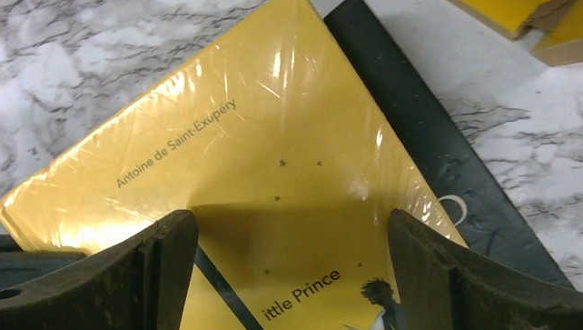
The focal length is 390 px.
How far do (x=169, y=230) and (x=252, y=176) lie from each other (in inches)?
1.67

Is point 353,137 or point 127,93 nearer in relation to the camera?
point 353,137

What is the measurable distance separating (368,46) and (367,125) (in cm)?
3.5

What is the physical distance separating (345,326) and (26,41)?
24.8 centimetres

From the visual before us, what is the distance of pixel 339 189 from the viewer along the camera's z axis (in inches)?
6.01

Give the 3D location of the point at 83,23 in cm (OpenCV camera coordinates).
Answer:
(-12.2, -8.3, 23.5)

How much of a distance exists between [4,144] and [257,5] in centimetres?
19.3

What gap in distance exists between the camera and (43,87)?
24.9 cm

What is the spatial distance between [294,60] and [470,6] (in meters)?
0.093

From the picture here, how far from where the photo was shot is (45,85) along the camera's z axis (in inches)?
9.79

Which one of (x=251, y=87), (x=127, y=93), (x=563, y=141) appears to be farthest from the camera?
(x=127, y=93)

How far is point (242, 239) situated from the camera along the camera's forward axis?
15.9cm

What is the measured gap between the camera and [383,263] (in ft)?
0.511

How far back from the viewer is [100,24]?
0.232 m

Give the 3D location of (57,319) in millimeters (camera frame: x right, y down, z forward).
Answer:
(-40, 26, 68)

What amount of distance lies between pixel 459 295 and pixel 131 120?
13.0cm

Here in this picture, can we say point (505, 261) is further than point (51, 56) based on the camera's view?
No

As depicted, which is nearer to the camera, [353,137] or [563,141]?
[353,137]

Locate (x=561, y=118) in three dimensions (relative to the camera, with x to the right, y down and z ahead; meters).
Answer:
(0.131, -0.022, 0.185)

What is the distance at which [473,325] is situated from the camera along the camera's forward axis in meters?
0.073

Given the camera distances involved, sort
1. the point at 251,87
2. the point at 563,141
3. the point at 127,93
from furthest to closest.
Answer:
the point at 127,93 → the point at 563,141 → the point at 251,87

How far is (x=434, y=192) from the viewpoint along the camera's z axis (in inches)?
6.42

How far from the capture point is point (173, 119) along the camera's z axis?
0.153 meters
